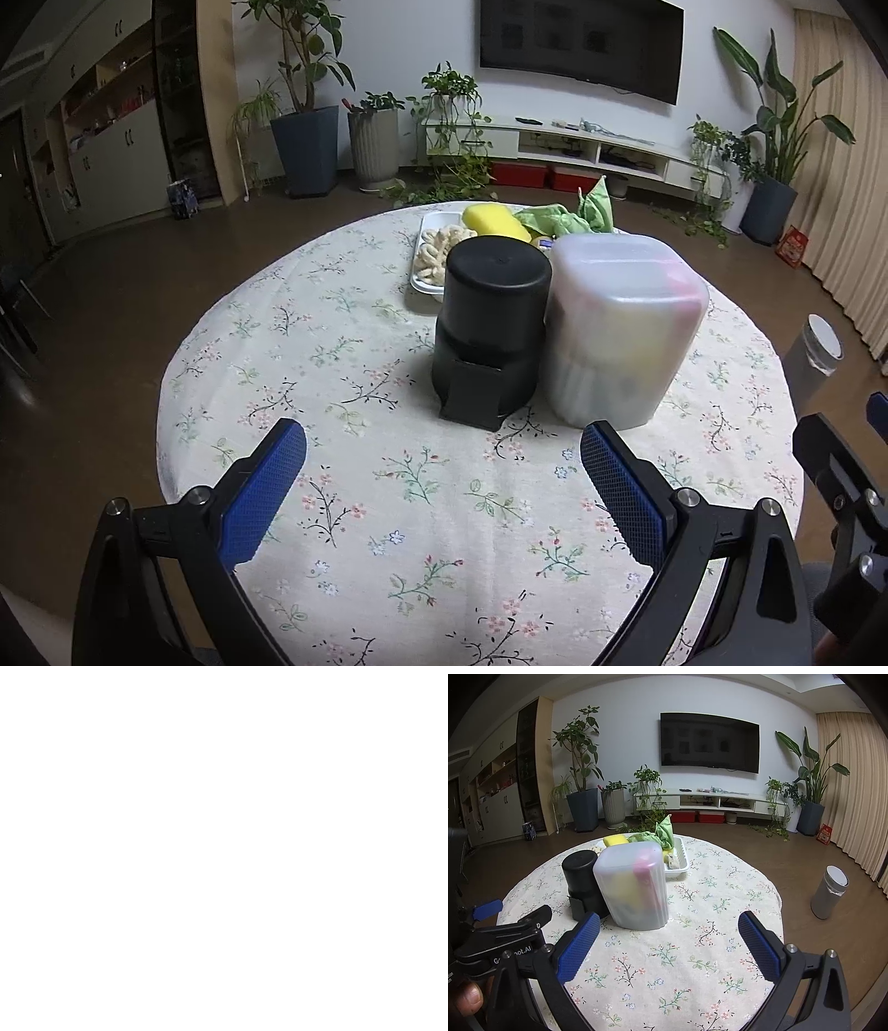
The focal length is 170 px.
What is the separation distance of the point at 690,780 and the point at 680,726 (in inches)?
30.04

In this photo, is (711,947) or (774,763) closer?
(711,947)

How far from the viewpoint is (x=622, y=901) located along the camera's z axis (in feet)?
0.80

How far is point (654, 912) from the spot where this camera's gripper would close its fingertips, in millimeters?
135

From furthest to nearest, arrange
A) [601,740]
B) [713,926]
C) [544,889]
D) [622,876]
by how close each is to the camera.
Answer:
[601,740] → [544,889] → [713,926] → [622,876]

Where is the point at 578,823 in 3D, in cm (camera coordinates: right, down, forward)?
(-117.2, -53.0, 193.0)

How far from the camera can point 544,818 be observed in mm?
1905

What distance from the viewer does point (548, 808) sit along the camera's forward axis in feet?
6.35

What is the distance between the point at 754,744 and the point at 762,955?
255.2 centimetres

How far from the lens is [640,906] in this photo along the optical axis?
0.812ft

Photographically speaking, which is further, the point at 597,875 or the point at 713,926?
the point at 713,926

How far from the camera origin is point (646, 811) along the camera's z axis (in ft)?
6.12

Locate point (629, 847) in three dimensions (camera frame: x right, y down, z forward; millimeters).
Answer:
(-64, -29, 272)

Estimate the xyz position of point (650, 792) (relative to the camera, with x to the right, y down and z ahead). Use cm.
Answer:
(-19.9, -83.3, 182.2)

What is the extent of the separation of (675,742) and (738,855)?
1587 millimetres

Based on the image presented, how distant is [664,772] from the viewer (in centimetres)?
195.6

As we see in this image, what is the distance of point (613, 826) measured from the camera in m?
1.98

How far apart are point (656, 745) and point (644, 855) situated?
7.055 ft

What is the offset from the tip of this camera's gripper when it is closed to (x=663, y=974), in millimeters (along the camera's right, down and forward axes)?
(-8, 120, 75)

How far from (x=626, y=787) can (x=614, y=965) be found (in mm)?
2091

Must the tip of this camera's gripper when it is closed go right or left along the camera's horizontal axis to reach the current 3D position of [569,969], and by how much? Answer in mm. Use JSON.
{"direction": "left", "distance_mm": 50}

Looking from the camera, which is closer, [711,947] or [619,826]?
[711,947]

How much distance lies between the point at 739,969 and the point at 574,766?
7.950 ft

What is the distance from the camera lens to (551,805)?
1982 mm

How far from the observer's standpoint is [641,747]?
1.77 metres

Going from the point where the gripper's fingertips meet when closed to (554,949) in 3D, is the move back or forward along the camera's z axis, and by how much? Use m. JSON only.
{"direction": "back", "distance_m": 0.068}

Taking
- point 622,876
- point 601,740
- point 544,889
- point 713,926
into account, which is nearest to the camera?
point 622,876
